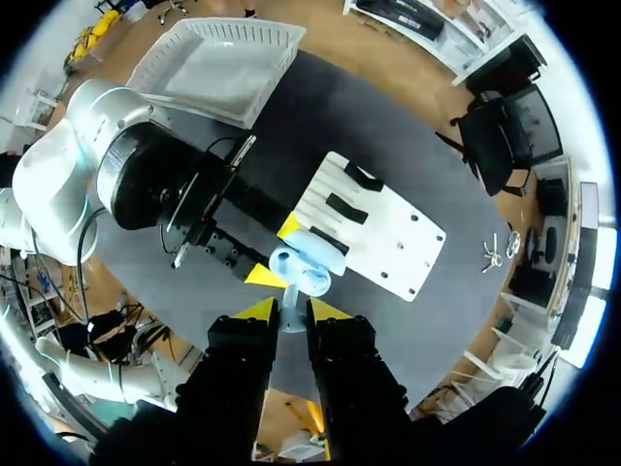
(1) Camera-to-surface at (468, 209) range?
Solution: Somewhere near 35.9 cm.
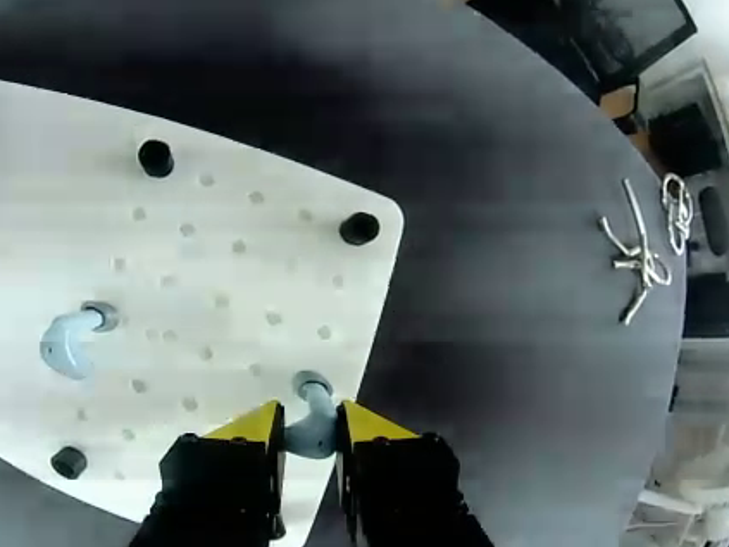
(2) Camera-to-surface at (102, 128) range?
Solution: Somewhere near 10.8 cm.
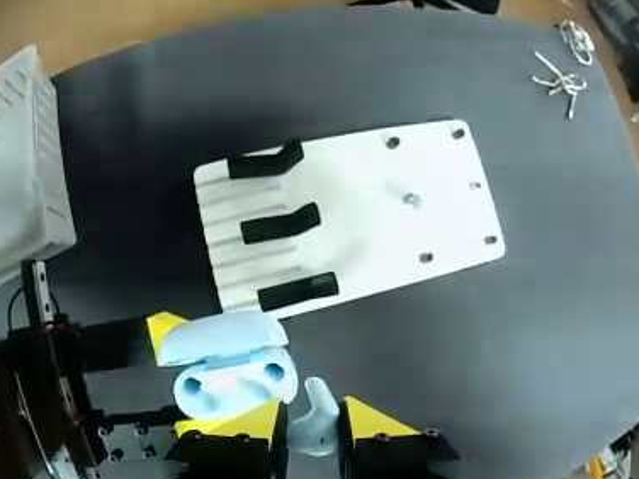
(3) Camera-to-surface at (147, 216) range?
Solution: Somewhere near 32.8 cm.
